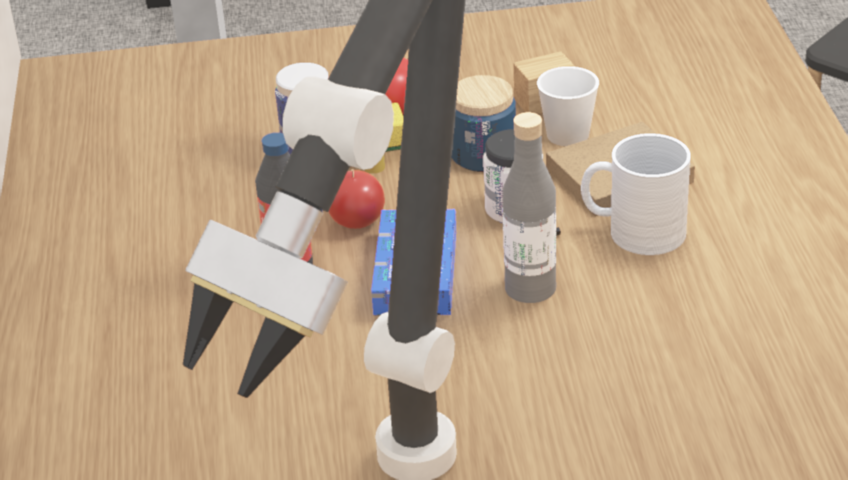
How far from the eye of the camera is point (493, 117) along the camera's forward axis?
7.023ft

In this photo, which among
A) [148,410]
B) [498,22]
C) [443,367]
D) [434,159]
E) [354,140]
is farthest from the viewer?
[498,22]

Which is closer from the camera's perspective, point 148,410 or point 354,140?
point 354,140

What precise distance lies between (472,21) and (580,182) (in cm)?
48.5

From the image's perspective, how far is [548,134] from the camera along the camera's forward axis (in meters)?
2.237

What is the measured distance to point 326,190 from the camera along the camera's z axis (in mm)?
1372

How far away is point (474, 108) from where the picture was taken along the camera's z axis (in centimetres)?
213.2

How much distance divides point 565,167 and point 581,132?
0.307 feet

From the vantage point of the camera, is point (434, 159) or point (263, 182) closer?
point (434, 159)

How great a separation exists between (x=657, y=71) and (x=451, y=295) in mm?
577

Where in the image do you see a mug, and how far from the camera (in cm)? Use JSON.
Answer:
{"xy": [645, 199], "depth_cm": 198.5}

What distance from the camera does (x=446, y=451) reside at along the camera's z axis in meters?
1.731

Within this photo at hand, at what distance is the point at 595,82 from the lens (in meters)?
2.207

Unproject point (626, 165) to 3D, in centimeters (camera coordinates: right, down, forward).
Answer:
(24.4, -9.0, 205.0)

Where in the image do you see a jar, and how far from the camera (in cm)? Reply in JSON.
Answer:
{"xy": [480, 117], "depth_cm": 214.0}

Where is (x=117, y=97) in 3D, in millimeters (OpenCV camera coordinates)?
(-430, -200, 2387)

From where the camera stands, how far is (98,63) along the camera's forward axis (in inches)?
97.11

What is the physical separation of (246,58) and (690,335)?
0.864m

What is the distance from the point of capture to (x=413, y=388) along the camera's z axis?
1.684m
